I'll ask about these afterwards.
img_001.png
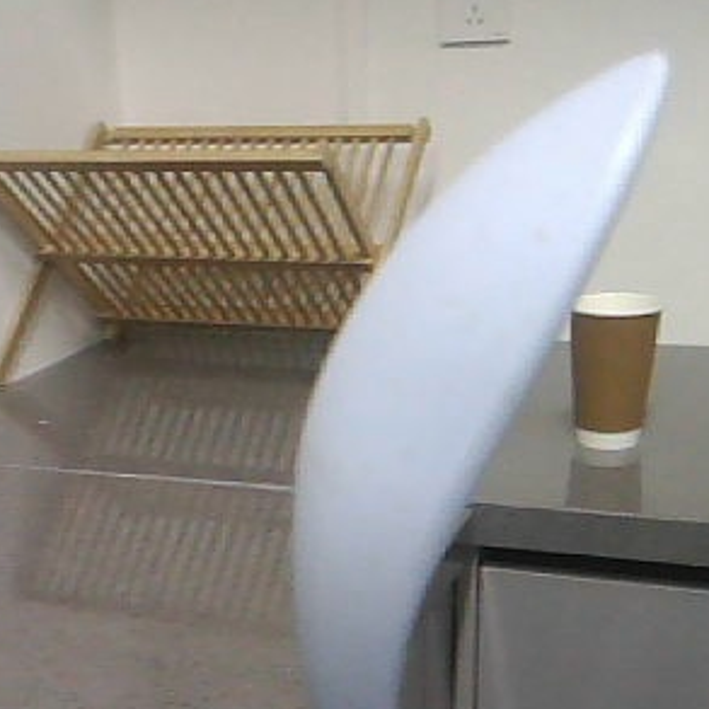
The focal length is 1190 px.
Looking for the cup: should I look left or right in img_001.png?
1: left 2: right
2
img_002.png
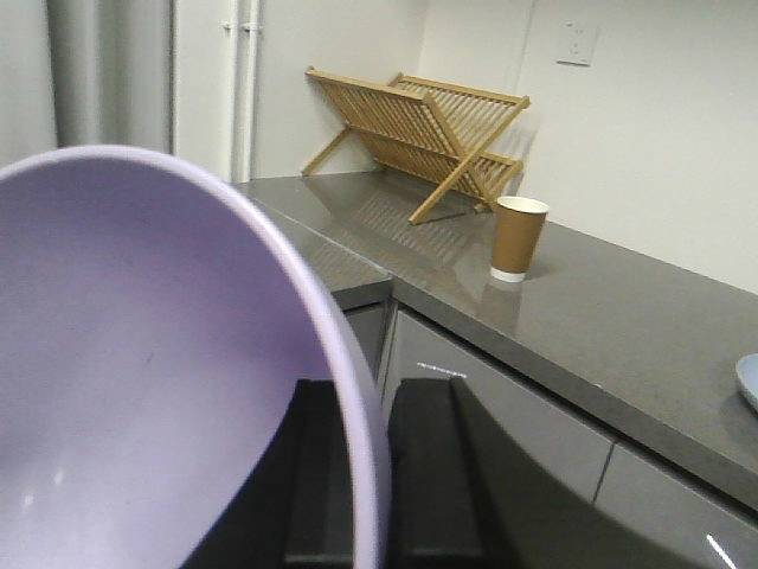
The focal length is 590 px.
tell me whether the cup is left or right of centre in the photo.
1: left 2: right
2
